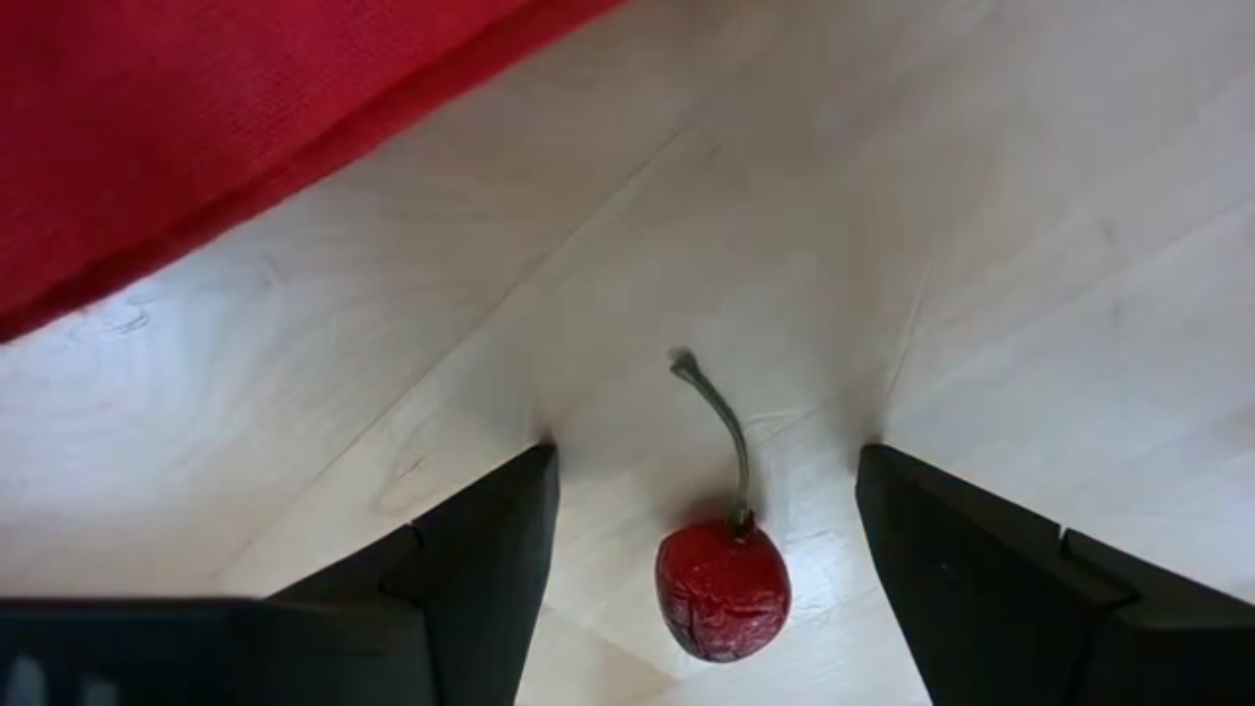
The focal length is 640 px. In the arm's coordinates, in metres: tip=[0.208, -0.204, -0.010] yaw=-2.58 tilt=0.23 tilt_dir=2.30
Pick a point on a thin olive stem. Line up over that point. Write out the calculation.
Thin olive stem: pixel (687, 369)
Going straight down, the gripper lands at: (691, 470)
Gap right in the picture ≈ -0.002 m
Gap up in the picture ≈ 0.024 m
Picture right, in the arm's axes = (cos(yaw), sin(yaw)) = (cos(-2.58), sin(-2.58)) = (-0.846, -0.533)
Picture up, in the arm's axes = (-sin(yaw), cos(yaw)) = (0.533, -0.846)
Move = gap right × picture right + gap up × picture up = -0.002 × (-0.846, -0.533) + 0.024 × (0.533, -0.846) = (0.014, -0.019) m
Goal = tip + move = (0.208, -0.204) + (0.014, -0.019) = (0.222, -0.223) m
Distance to move = √(0.014² + (-0.019)²) = 0.024 m
Lined up to begin with (within 0.02 m)? 0.024 ≥ 0.02, so no
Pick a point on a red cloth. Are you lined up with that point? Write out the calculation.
Red cloth: pixel (193, 104)
Going straight down, the gripper lands at: (691, 470)
Gap right in the picture ≈ -0.048 m
Gap up in the picture ≈ 0.065 m
Picture right, in the arm's axes = (cos(yaw), sin(yaw)) = (cos(-2.58), sin(-2.58)) = (-0.846, -0.533)
Picture up, in the arm's axes = (-sin(yaw), cos(yaw)) = (0.533, -0.846)
Move = gap right × picture right + gap up × picture up = -0.048 × (-0.846, -0.533) + 0.065 × (0.533, -0.846) = (0.075, -0.029) m
Goal = tip + move = (0.208, -0.204) + (0.075, -0.029) = (0.283, -0.233) m
Distance to move = √(0.075² + (-0.029)²) = 0.080 m
Lined up (within 0.02 m)? 0.080 ≥ 0.02, so no
